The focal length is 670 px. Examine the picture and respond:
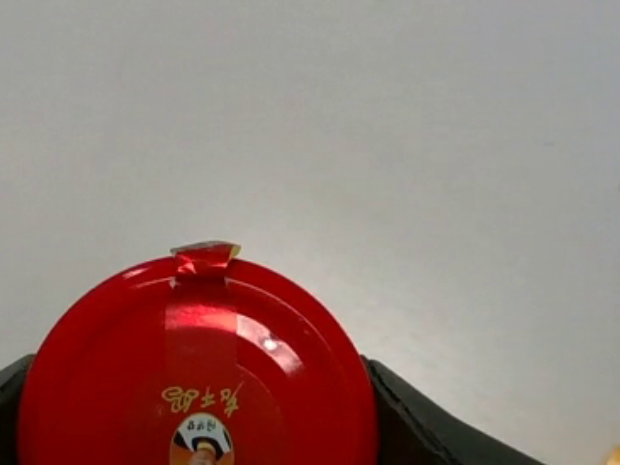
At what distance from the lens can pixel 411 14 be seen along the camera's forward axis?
477 millimetres

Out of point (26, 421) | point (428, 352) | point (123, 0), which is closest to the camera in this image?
point (26, 421)

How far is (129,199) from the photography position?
0.43 metres

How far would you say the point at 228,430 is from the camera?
107mm

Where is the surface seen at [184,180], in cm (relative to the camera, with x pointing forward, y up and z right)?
(43.5, 3.4, -8.3)

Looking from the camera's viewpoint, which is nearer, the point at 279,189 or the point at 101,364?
the point at 101,364

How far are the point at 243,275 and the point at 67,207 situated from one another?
34.4 cm

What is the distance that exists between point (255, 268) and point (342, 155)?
33.0 cm

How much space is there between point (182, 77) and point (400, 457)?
1.278ft

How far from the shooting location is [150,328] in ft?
0.36

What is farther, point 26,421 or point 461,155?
point 461,155

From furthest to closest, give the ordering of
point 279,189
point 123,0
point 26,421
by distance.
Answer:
point 123,0 > point 279,189 > point 26,421

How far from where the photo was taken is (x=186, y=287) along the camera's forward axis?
0.12m

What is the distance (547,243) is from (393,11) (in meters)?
0.19

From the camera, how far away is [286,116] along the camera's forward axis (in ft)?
1.48

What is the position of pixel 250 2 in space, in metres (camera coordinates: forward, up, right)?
(0.478, 0.159, -0.043)

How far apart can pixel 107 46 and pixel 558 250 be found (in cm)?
32.7

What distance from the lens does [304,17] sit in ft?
1.56

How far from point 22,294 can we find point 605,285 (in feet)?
1.19

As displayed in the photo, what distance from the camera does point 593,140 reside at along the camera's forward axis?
1.481 ft

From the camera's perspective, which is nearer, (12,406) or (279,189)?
(12,406)

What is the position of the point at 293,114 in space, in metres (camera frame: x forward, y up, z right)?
(0.452, 0.077, -0.013)

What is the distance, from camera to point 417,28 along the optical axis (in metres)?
0.47
